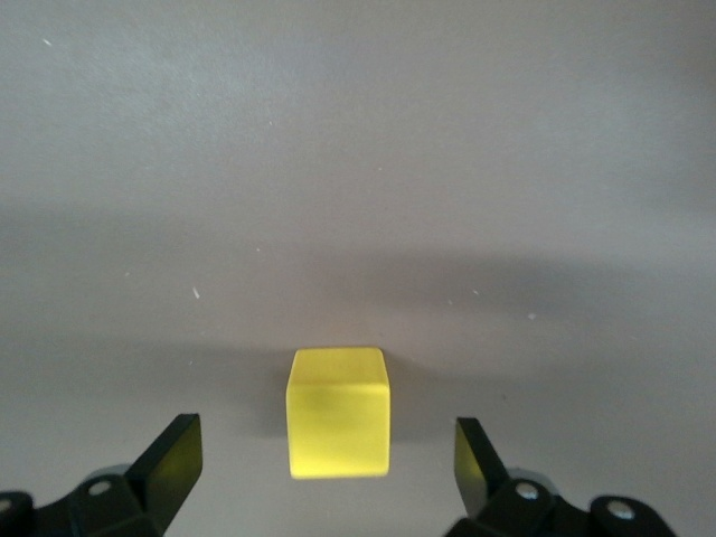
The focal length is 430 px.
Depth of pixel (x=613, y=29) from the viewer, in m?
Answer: about 0.215 m
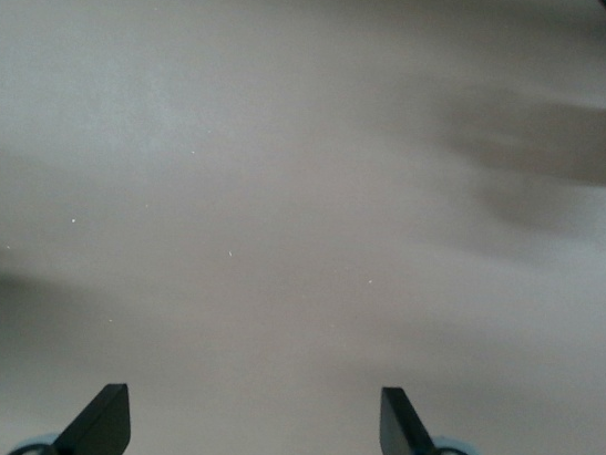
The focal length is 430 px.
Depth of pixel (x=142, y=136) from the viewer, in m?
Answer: about 0.564 m
